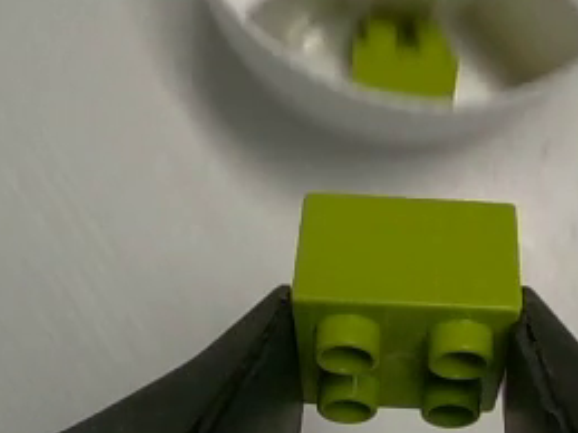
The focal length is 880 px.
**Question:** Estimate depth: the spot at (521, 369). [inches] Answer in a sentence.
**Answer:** The spot at (521, 369) has a depth from the camera of 4.3 inches.

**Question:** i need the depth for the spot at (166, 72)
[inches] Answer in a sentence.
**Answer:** In this image, the depth of the spot at (166, 72) is roughly 13.1 inches.

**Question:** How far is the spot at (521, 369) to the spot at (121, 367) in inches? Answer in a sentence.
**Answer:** As the crow flies, the spot at (521, 369) to the spot at (121, 367) is 9.1 inches.

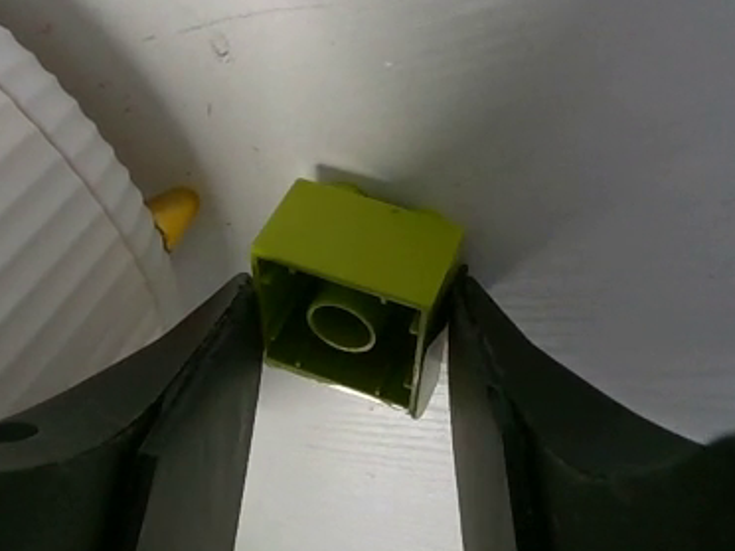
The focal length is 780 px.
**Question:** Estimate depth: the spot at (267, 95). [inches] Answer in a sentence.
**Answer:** The spot at (267, 95) has a depth from the camera of 5.2 inches.

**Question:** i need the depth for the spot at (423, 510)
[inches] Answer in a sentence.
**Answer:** In this image, the depth of the spot at (423, 510) is roughly 8.9 inches.

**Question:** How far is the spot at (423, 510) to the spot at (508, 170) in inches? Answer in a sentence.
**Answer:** As the crow flies, the spot at (423, 510) to the spot at (508, 170) is 5.2 inches.

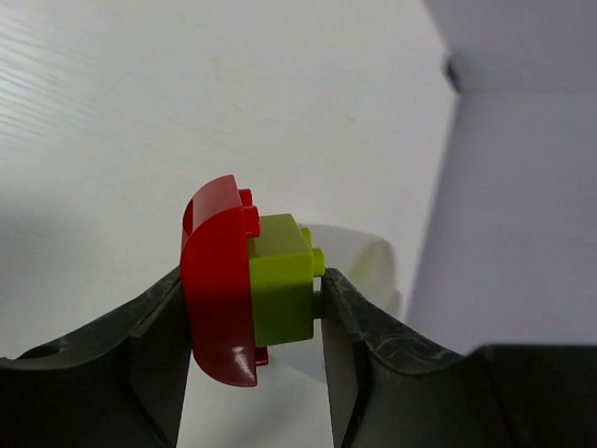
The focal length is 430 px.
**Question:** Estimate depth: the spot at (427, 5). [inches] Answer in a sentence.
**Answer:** The spot at (427, 5) has a depth from the camera of 24.6 inches.

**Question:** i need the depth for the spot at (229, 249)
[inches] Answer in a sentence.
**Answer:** In this image, the depth of the spot at (229, 249) is roughly 4.7 inches.

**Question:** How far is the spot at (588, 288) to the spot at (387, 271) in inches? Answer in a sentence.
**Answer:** As the crow flies, the spot at (588, 288) to the spot at (387, 271) is 19.6 inches.

